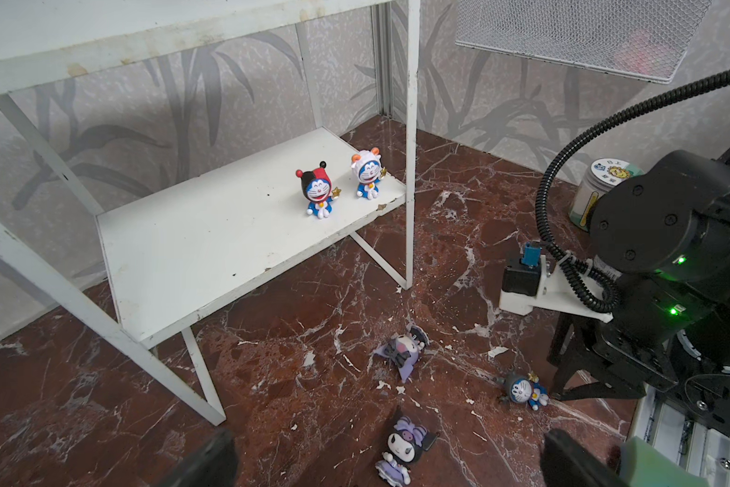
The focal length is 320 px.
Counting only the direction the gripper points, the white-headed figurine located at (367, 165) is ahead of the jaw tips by 0.269 metres.
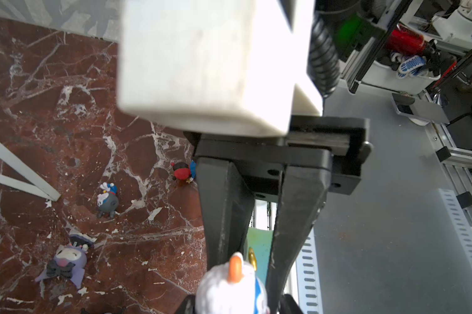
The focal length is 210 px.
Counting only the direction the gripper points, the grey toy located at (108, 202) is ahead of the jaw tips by 0.216 metres.
